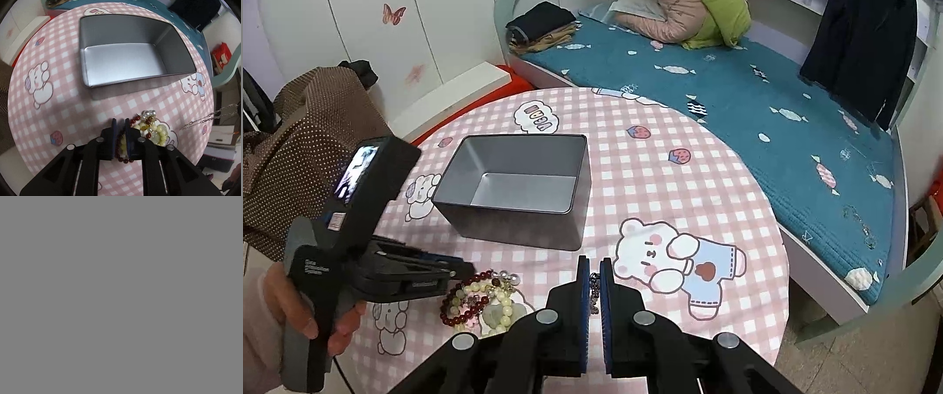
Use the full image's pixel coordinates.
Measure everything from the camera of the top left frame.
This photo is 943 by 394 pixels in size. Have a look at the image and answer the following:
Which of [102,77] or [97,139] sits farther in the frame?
[102,77]

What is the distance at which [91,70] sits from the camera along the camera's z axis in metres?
0.13

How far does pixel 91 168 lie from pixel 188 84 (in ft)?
0.75

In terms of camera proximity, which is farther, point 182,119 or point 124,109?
point 182,119

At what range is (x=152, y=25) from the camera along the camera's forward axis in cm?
11.4

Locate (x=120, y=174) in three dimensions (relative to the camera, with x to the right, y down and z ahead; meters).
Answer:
(0.000, 0.124, 0.117)

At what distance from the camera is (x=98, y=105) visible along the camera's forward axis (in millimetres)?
129

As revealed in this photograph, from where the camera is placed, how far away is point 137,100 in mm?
142

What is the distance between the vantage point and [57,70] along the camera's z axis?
12.3 centimetres

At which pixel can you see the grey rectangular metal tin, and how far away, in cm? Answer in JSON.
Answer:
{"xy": [174, 49], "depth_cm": 12.4}

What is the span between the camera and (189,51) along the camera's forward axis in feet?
0.66

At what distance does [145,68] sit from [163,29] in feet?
0.27

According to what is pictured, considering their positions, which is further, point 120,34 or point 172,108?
point 172,108

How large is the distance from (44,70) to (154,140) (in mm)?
214

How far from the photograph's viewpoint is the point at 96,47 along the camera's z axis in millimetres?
140

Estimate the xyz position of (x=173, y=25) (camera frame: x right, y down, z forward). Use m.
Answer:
(0.182, -0.247, 0.211)

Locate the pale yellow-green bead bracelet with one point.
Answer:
(160, 132)

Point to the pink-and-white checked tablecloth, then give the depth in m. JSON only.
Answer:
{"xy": [58, 115], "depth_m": 0.114}

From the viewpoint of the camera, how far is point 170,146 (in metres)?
0.06

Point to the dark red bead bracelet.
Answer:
[124,160]

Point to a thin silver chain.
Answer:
[214,112]

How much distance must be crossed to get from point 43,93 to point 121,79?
12.9 centimetres
